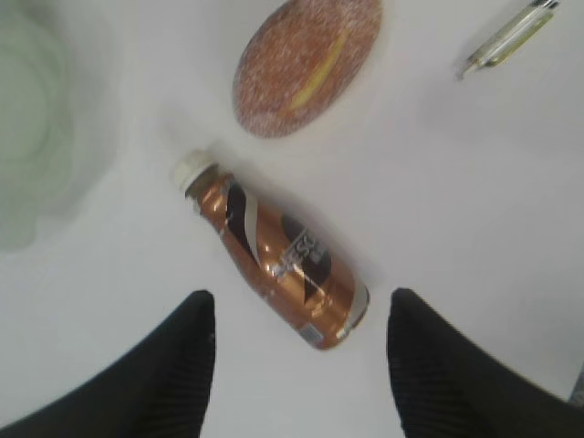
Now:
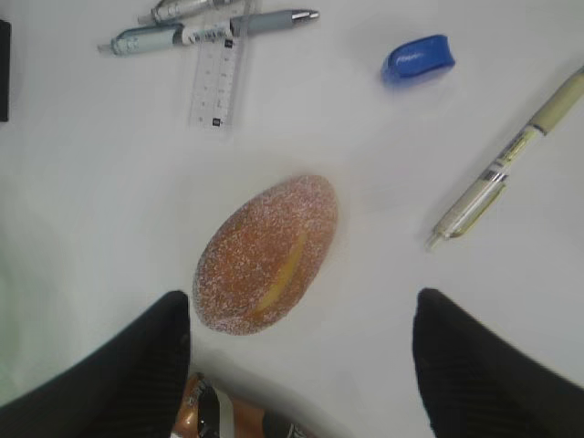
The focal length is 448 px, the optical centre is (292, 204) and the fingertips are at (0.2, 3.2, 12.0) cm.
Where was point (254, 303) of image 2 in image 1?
[288, 99]
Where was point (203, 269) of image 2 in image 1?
[245, 58]
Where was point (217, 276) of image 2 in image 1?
[258, 65]
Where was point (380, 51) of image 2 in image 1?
out of view
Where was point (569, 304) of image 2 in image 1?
out of view
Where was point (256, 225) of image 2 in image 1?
[300, 16]
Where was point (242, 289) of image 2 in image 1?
[279, 82]
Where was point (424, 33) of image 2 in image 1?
out of view
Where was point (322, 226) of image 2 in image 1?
[363, 29]
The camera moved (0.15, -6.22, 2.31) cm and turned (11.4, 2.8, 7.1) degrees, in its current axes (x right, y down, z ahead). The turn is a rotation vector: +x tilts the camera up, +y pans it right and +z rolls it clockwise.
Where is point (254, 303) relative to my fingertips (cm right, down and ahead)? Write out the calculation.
Match in image 1: (288, 99)
Lens distortion: small
With the camera's turn undone = (288, 99) rotated by (-11.4, -2.8, -7.1) degrees = (259, 192)
Parallax in y = 192 - 303 = -111 px
Pixels from centre = 192 - 204 = -12 px
Depth = (focal length * move down - pixels from centre * move ahead) / parallax = (448 * (-6.22) - (-12) * 2.31) / (-111) = (-2786.56 - (-27.72)) / (-111) = -2758.84 / (-111) = 24.9 cm
Right of the camera = (x - centre x) * depth / focal length = (254 - 292) * 24.9 / 448 = -2.1 cm
Down from the camera = (y - centre y) * depth / focal length = (303 - 204) * 24.9 / 448 = 5.5 cm
From the fingertips = (right, down, depth) - fingertips = (-2.1, 5.5, 24.9) - (0.2, 3.2, 12.0) = (-2.3, 2.3, 12.9) cm
Between the fingers? no
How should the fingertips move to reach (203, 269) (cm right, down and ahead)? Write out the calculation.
Match in image 1: (245, 58)
Lens distortion: small
With the camera's turn undone = (245, 58) rotated by (-11.4, -2.8, -7.1) degrees = (213, 159)
Parallax in y = 159 - 269 = -110 px
Pixels from centre = 159 - 204 = -45 px
Depth = (focal length * move down - pixels from centre * move ahead) / parallax = (448 * (-6.22) - (-45) * 2.31) / (-110) = (-2786.56 - (-103.95)) / (-110) = -2682.61 / (-110) = 24.4 cm
Right of the camera = (x - centre x) * depth / focal length = (203 - 292) * 24.4 / 448 = -4.8 cm
Down from the camera = (y - centre y) * depth / focal length = (269 - 204) * 24.4 / 448 = 3.5 cm
From the fingertips = (right, down, depth) - fingertips = (-4.8, 3.5, 24.4) - (0.2, 3.2, 12.0) = (-5.0, 0.3, 12.4) cm
Between the fingers? no
